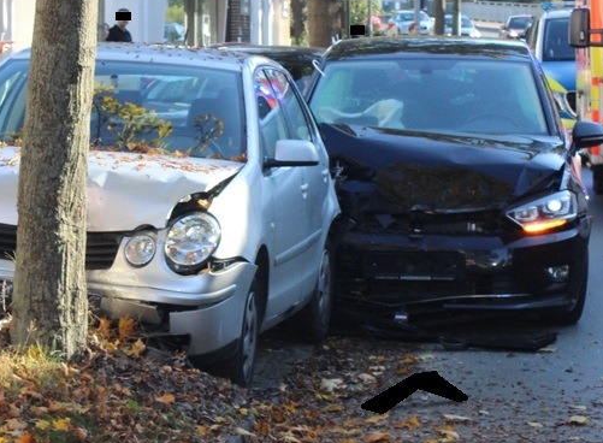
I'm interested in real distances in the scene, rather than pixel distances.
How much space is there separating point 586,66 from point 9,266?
1155 cm

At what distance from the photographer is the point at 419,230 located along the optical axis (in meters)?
9.84

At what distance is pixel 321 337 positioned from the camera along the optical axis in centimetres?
967

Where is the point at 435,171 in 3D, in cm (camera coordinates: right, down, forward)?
(81, -30, 998)

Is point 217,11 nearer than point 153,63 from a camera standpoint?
No

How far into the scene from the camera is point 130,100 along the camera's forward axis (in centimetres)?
894

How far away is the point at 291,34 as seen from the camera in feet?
170

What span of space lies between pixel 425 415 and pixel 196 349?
1173 millimetres

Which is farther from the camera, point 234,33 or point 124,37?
point 234,33

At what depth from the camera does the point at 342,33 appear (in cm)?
3516

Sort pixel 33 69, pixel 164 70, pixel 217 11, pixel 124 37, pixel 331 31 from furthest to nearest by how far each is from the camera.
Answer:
pixel 217 11 > pixel 331 31 > pixel 124 37 > pixel 164 70 > pixel 33 69

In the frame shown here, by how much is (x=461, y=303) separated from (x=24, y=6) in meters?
14.4

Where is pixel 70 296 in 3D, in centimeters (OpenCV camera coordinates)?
(-99, 32, 713)

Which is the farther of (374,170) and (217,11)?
(217,11)

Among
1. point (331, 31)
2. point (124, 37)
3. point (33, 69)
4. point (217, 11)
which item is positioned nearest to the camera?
point (33, 69)

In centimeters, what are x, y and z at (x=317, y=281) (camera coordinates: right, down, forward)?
(9, 34, 947)

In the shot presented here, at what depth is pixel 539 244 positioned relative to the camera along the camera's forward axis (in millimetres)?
9709

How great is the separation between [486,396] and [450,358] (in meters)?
1.05

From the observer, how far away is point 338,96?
38.0 ft

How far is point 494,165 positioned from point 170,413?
3.65 metres

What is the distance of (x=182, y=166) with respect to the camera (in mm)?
8109

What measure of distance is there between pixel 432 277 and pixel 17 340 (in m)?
3.31

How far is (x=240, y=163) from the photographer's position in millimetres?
8388
